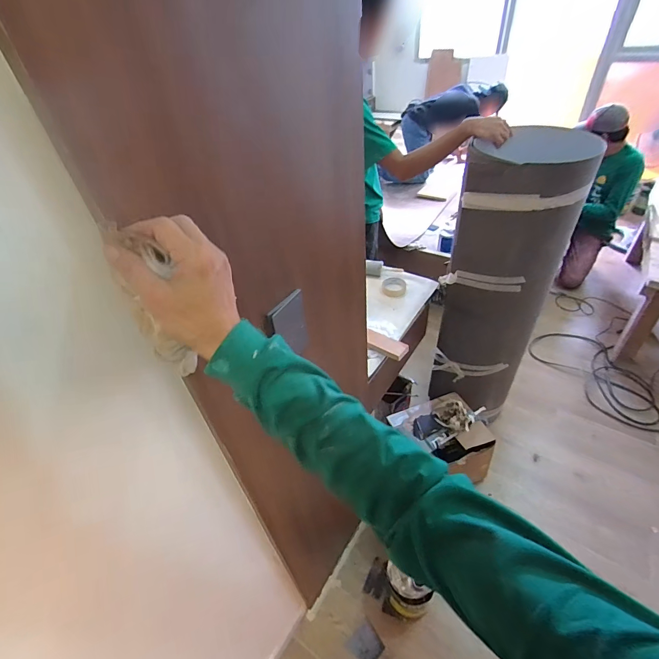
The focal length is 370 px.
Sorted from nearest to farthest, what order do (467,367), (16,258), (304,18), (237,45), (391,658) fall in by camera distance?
(16,258) < (237,45) < (304,18) < (391,658) < (467,367)

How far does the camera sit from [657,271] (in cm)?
162.5

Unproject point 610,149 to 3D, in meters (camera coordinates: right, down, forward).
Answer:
(1.519, -0.970, 1.975)

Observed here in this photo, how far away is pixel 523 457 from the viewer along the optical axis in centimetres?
156.5

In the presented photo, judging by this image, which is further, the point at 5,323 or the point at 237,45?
the point at 237,45

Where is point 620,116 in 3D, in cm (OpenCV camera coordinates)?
(151.5, -111.1, 190.4)

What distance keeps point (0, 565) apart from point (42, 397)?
0.181 metres

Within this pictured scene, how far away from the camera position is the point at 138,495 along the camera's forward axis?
467 mm

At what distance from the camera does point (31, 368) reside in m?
0.327

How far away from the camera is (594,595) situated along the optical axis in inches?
9.20

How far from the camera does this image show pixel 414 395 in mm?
1663

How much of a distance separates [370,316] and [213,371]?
0.884 metres

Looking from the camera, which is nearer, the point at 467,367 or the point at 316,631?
the point at 316,631

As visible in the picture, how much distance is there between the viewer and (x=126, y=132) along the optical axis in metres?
0.302

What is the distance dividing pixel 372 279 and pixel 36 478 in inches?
41.26

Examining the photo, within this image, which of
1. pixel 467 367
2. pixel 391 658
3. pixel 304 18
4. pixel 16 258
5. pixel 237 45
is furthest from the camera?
pixel 467 367

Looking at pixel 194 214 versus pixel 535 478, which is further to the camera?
pixel 535 478

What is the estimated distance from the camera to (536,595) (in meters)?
0.230

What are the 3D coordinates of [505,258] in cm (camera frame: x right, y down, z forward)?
(58.3, -23.4, 120.8)

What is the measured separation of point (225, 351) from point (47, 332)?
6.53 inches

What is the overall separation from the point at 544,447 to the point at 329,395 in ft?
5.262

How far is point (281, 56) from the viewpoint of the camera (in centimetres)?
41.2

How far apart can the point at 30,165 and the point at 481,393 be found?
1536mm
